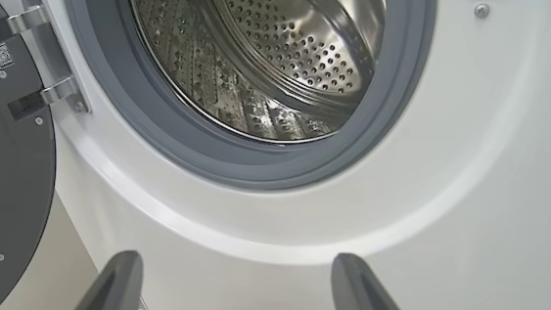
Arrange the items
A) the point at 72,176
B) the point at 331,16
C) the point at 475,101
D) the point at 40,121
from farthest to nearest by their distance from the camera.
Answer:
the point at 331,16, the point at 72,176, the point at 40,121, the point at 475,101

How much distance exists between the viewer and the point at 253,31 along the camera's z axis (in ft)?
2.62

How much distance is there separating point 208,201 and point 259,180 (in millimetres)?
76

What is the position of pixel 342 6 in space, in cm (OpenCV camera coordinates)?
(8.6, -20.5, 72.6)

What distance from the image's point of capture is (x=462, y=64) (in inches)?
13.99

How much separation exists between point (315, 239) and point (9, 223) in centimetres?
31.7

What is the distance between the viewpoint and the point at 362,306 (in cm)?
8.9

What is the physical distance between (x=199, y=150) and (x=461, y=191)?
253mm

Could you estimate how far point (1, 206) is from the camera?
1.531 ft

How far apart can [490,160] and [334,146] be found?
0.12m

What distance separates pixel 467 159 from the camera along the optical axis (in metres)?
0.38

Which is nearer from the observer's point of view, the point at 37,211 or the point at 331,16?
the point at 37,211

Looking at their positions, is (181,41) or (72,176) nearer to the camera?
(72,176)

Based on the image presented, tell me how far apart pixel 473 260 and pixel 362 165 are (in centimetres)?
11.6

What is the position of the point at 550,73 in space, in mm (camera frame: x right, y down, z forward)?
(162, -47, 318)

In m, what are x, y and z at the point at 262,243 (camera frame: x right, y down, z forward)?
(-0.016, 0.092, 0.511)

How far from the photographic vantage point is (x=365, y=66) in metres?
0.74

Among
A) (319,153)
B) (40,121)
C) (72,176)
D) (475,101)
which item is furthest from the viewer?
(72,176)

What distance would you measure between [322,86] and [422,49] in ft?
1.41

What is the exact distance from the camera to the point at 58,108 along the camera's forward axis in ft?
1.72

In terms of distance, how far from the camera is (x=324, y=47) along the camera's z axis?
0.76 m

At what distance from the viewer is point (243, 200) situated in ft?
1.64

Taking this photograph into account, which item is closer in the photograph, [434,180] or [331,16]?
[434,180]
